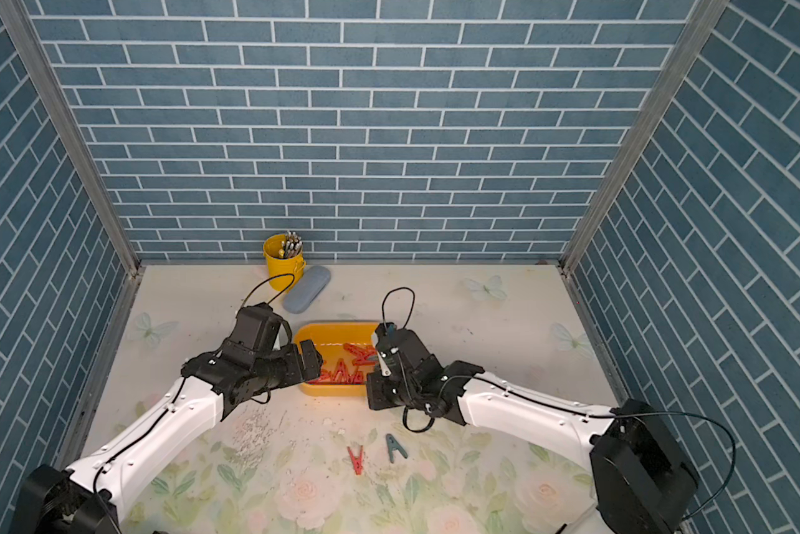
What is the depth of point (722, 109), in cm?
78.7
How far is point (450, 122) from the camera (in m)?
0.963
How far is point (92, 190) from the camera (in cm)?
106.7
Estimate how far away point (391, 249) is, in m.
1.241
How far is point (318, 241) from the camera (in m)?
1.215
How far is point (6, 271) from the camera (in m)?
0.791
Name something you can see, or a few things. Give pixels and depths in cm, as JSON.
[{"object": "teal clothespin", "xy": [389, 441], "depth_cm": 90.9}, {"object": "red clothespin", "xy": [357, 461], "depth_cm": 88.5}]
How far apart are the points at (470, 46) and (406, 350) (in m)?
0.586
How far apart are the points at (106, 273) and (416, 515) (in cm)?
91.3
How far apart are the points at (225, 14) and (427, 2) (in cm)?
35.2
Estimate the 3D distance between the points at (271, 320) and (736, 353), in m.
0.764
